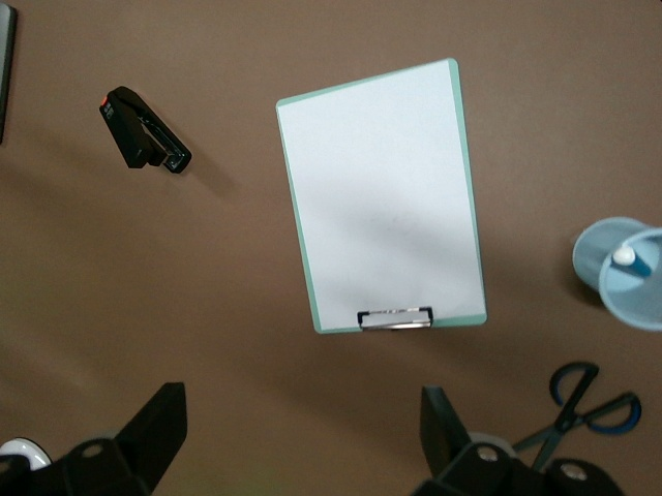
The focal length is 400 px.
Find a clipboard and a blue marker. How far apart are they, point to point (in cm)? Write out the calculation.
Clipboard: pixel (375, 150), depth: about 48.2 cm
Blue marker: pixel (626, 258), depth: about 32.5 cm
Gap in the image plane: about 22.8 cm
Depth gap = 48.2 - 32.5 = 15.7 cm
Straight-line distance = sqrt(gap in the image plane^2 + depth gap^2) = sqrt(22.8^2 + 15.7^2) = 27.7 cm
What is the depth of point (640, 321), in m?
0.354
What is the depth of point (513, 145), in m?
0.440
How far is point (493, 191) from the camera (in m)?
0.454
